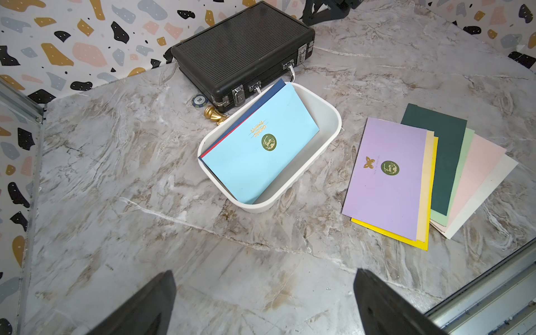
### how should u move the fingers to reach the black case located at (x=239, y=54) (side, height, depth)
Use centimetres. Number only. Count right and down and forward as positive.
-5.6, -12.3, 41.9

